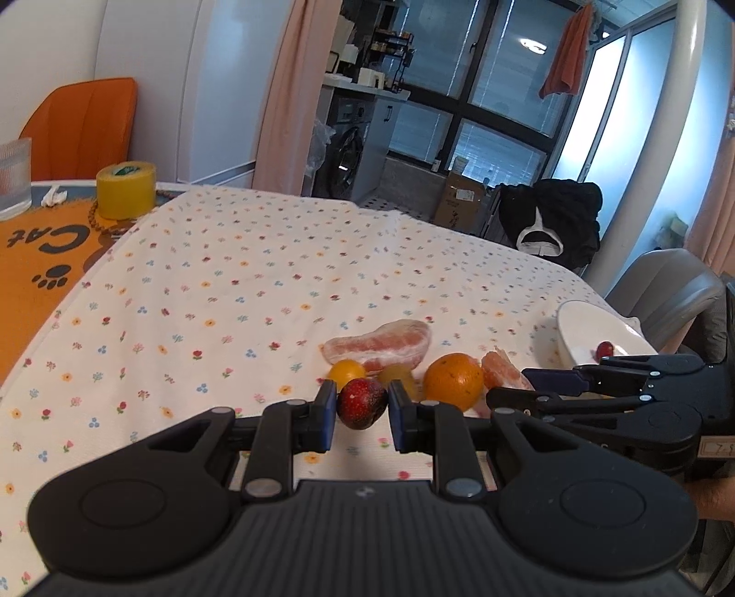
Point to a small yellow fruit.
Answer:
(347, 373)

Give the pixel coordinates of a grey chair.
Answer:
(665, 289)

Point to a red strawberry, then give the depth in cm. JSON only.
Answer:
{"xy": [361, 408], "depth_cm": 13.5}

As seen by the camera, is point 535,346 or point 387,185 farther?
point 387,185

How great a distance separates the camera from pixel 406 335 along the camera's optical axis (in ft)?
0.834

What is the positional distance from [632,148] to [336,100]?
1367 mm

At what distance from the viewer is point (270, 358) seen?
0.743ft

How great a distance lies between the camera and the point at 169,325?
21.8 centimetres

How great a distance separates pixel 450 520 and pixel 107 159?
99.4 centimetres

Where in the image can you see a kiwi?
(401,374)

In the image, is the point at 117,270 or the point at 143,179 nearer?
the point at 117,270

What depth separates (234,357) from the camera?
0.712 ft

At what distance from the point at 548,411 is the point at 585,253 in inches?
46.67

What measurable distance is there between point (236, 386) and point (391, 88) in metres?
2.697

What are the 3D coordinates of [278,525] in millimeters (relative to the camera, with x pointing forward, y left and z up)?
(49, 15, -37)

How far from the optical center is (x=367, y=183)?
2471 millimetres

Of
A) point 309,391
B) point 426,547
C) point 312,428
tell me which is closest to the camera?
point 426,547

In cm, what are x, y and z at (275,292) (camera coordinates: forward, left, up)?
(28.3, 7.5, 1.2)

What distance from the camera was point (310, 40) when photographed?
2.904 feet

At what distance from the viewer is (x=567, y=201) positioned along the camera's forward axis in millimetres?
1076

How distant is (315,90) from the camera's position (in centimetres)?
104.4

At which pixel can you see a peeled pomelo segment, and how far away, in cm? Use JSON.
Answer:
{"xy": [381, 345], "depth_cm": 24.1}
